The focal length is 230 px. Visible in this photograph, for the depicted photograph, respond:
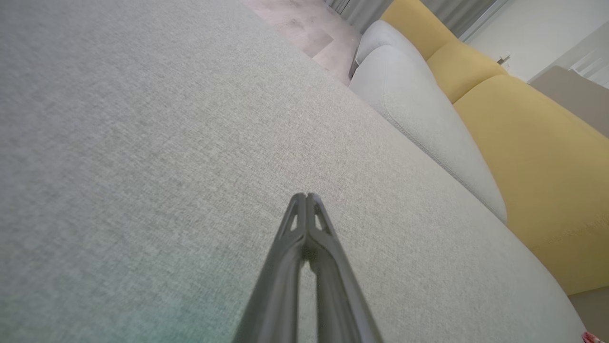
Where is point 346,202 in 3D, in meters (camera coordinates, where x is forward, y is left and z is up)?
(0.188, -0.033, -0.017)

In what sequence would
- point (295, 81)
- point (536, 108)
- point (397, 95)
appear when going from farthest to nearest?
1. point (536, 108)
2. point (397, 95)
3. point (295, 81)

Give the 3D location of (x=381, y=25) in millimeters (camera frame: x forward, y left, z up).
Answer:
(2013, -680, 1383)

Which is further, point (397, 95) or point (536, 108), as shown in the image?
point (536, 108)

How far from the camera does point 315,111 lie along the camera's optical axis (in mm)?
243

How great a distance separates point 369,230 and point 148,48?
217mm

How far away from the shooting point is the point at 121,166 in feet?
0.378

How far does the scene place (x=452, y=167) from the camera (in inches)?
23.98

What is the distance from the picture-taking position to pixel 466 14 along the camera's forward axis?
2747 mm

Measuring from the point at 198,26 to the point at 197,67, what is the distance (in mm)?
73

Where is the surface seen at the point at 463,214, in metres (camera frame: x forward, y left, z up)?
(0.309, -0.214, -0.044)

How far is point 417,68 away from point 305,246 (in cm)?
139.9

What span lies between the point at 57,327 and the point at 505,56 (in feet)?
8.791

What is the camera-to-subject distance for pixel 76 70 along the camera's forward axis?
0.128 metres

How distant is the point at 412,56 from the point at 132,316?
1.770m

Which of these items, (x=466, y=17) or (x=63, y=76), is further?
(x=466, y=17)

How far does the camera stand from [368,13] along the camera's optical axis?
2966 millimetres

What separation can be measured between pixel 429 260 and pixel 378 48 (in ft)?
4.756

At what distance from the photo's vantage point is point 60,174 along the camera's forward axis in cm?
10.0

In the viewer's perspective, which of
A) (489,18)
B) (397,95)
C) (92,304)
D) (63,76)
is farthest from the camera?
(489,18)

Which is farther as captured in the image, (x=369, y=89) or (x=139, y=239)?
(x=369, y=89)

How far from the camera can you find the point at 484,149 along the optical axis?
100.9 centimetres

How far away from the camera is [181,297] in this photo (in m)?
0.103
